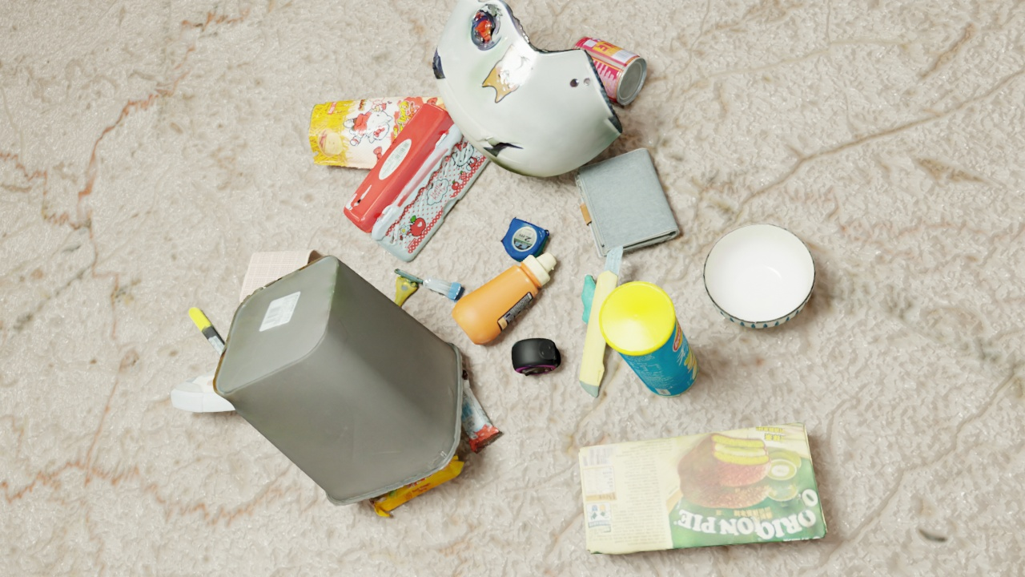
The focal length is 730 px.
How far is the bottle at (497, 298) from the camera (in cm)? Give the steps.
Edges: (463, 332), (551, 254)
Actual size ≈ 14.9 cm
Size in the image = √((551 - 463)² + (332 - 254)²) = 118 px
Distance = focal length × actual size / size in the image = 730 × 14.9 / 118 = 92.2 cm
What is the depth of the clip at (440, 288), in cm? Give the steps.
Edges: (423, 279), (460, 297)
Actual size ≈ 5.5 cm
Size in the image = √((460 - 423)² + (297 - 279)²) = 41 px
Distance = focal length × actual size / size in the image = 730 × 5.5 / 41 = 97.9 cm
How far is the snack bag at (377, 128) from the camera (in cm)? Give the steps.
Edges: (311, 113), (443, 107)
Actual size ≈ 19.6 cm
Size in the image = √((443 - 311)² + (113 - 107)²) = 132 px
Distance = focal length × actual size / size in the image = 730 × 19.6 / 132 = 108.4 cm
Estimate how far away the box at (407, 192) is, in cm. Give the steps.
Edges: (459, 129), (373, 239)
Actual size ≈ 19.4 cm
Size in the image = √((459 - 373)² + (239 - 129)²) = 140 px
Distance = focal length × actual size / size in the image = 730 × 19.4 / 140 = 101.2 cm
